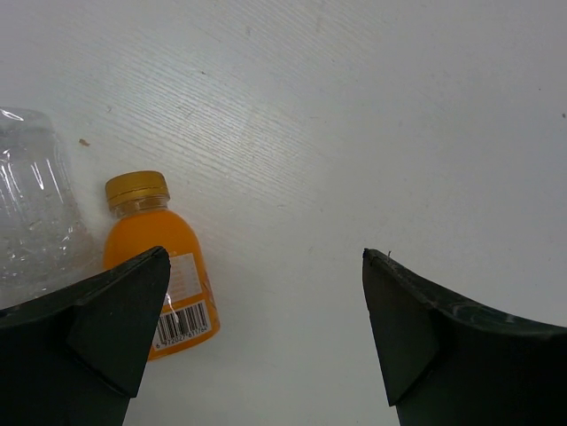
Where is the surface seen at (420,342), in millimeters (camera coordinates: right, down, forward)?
(36, 31, 86)

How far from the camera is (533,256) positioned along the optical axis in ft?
1.398

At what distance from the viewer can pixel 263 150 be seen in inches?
11.40

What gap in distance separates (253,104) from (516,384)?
263mm

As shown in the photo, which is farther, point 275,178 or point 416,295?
point 275,178

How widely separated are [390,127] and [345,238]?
0.115 metres

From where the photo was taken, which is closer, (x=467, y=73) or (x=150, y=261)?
(x=150, y=261)

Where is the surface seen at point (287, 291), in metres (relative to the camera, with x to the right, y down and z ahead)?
(0.009, 0.067, 0.309)

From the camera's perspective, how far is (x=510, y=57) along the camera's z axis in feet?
1.251

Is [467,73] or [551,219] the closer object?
[467,73]

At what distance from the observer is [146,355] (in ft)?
0.414

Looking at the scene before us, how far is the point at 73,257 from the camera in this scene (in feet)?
0.801

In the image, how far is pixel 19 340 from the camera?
0.066 metres

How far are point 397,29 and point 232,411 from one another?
0.378 metres

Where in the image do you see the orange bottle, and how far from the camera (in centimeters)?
[163, 232], 21.7 centimeters

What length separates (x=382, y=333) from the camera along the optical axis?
119mm

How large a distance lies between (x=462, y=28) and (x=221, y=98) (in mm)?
266

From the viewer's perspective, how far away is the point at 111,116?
0.810ft
